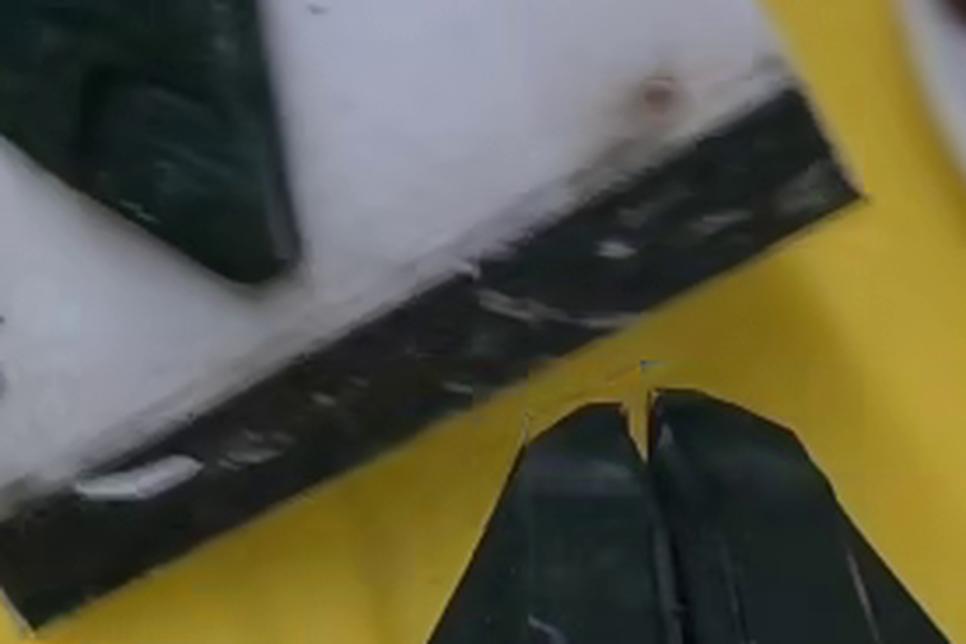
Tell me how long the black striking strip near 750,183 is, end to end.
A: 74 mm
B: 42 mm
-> A
